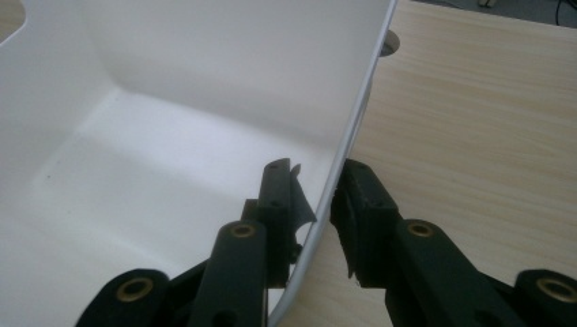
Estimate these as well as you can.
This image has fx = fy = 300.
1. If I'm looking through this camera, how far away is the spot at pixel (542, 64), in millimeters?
288 mm
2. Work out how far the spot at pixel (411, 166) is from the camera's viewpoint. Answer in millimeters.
242 mm
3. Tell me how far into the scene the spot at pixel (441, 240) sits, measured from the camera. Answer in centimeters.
6.6 cm
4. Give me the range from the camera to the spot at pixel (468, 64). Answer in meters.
0.292 m
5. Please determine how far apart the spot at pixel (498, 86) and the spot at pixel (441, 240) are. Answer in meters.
0.283 m
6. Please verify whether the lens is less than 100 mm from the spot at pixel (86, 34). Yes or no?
no
